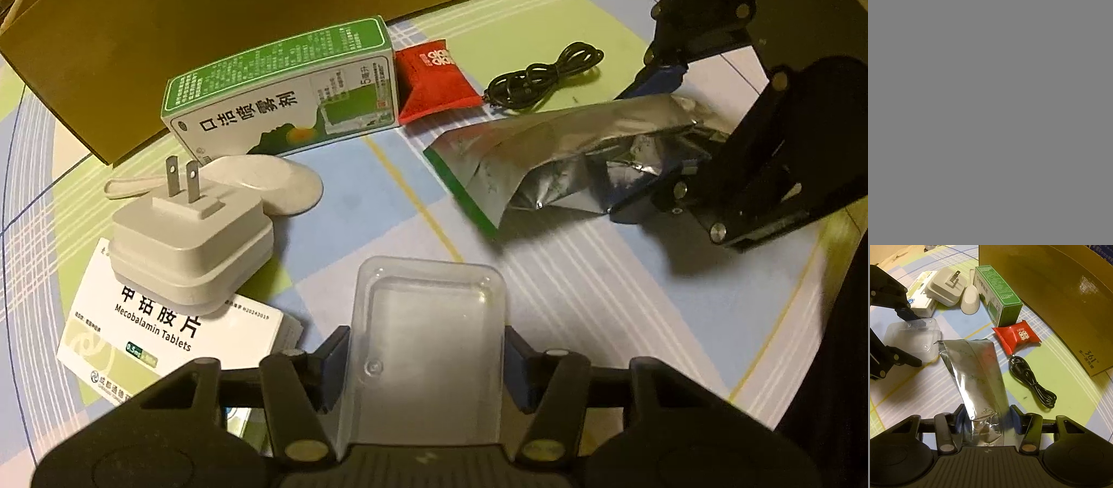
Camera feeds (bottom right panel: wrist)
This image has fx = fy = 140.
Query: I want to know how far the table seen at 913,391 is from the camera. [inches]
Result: Its depth is about 6.5 in.
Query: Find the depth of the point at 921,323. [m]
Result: Around 0.172 m.
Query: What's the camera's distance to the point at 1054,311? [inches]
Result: 7.6 in or so.
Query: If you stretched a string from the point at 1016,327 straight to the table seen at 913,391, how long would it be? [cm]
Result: ~16.6 cm
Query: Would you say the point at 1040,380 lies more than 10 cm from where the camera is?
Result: yes
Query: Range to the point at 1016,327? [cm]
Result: Roughly 18.9 cm.
